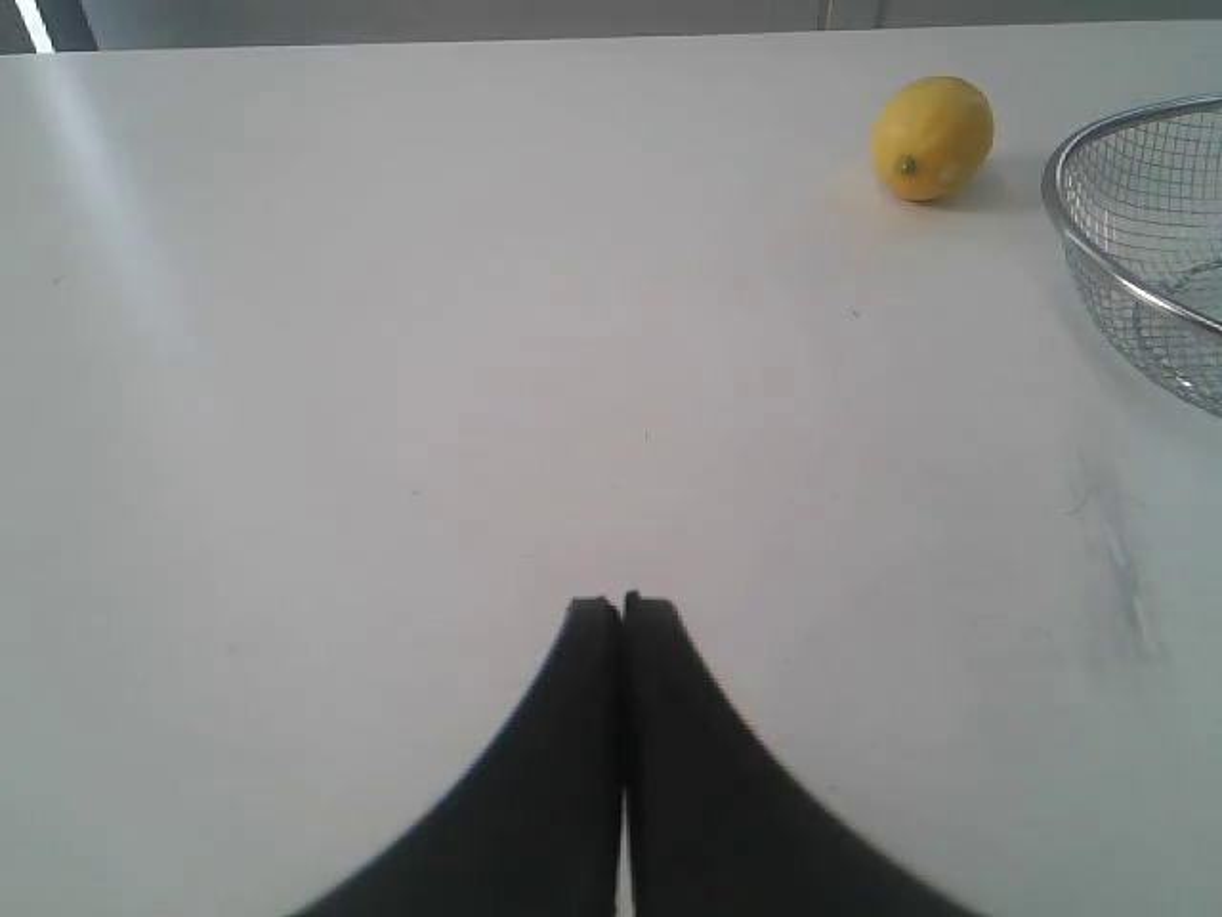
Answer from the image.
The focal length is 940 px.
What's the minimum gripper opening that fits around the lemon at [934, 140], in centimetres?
The lemon at [934, 140]: about 5.8 cm.
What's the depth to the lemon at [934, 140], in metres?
I'd say 0.457 m.
